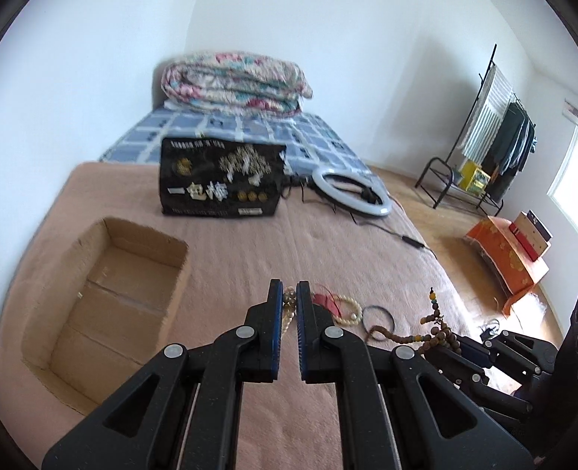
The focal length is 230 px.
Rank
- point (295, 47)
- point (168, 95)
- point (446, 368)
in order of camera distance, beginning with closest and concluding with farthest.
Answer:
point (446, 368) < point (168, 95) < point (295, 47)

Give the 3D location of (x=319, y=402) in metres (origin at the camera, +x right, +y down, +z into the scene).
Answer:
(0.039, 0.217, 0.237)

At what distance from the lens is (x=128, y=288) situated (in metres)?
0.265

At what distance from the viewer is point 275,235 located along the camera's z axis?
447 mm

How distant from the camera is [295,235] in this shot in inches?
18.25

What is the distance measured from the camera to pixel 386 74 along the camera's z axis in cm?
133.6

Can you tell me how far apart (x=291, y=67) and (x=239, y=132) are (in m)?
0.446

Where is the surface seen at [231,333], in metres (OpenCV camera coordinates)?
(-0.021, 0.036, 0.077)

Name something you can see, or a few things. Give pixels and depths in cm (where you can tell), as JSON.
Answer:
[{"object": "cream bead bracelet", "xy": [348, 316]}, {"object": "open cardboard box", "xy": [107, 292], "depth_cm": 24.7}, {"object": "folded quilt", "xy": [234, 83], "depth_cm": 89.1}, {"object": "dark bangle", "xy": [378, 318]}, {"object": "orange box", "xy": [510, 255]}, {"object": "ring light", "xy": [350, 195]}]

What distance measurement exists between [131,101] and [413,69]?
1.945 m

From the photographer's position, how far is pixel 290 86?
929 millimetres

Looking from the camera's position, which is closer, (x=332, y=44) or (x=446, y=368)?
(x=446, y=368)

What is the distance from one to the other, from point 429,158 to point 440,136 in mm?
264

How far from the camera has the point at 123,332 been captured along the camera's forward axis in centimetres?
22.2

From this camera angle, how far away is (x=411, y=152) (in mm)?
1871

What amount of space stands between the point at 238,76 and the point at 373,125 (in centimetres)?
122.8

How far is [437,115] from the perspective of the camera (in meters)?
1.603

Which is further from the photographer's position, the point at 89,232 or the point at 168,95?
the point at 168,95
